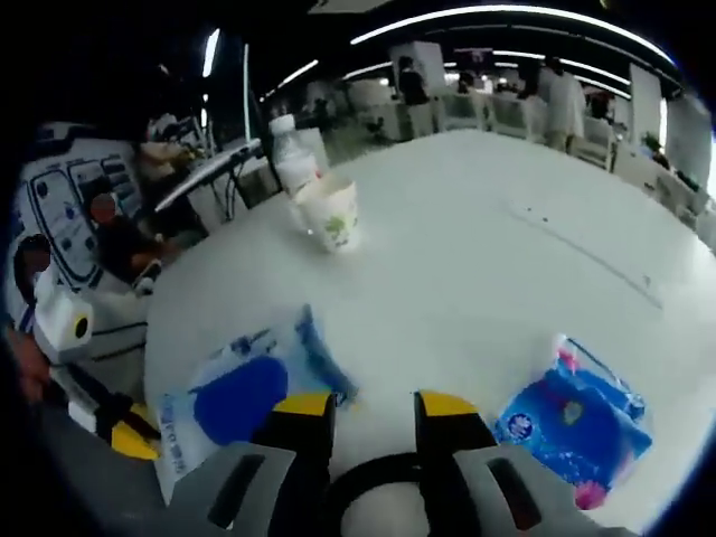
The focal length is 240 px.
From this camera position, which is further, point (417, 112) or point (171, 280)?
point (417, 112)

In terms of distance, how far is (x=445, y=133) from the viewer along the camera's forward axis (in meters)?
0.73

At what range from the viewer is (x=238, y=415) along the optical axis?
150mm

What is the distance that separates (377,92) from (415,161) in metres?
3.90

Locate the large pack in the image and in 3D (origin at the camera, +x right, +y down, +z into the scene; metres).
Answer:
(239,397), at (-0.109, 0.100, 0.162)

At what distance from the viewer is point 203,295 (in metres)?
0.29

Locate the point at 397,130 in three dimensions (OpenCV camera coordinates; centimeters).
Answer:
(46.1, -237.1, 320.3)

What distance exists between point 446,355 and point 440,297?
0.06m

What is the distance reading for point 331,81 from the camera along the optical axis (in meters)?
3.04

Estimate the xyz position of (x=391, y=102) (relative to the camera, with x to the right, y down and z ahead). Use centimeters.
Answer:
(35.6, -282.5, 298.8)

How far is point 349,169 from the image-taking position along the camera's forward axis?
54.0 centimetres

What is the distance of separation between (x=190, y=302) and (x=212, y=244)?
17.7cm

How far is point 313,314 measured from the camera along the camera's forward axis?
228mm

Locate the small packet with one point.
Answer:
(571, 420)

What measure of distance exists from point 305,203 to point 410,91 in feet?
10.93

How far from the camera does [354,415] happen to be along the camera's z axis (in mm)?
152

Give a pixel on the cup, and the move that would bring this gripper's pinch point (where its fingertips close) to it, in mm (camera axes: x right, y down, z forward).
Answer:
(331, 214), offset (-51, -126, 118)

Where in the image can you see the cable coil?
[376,481]

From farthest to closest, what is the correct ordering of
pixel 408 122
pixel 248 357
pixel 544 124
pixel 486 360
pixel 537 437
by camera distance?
pixel 408 122 → pixel 544 124 → pixel 248 357 → pixel 486 360 → pixel 537 437

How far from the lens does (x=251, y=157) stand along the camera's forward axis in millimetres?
421

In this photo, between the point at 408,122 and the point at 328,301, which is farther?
the point at 408,122
